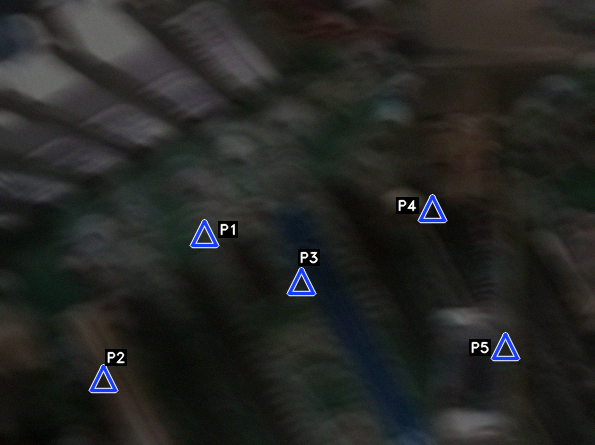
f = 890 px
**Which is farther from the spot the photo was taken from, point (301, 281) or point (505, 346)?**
point (301, 281)

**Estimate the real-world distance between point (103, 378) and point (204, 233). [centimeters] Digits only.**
6.3

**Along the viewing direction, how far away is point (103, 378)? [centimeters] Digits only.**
31.8

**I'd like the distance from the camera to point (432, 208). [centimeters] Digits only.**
31.0

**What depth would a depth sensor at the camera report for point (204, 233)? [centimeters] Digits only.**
33.1

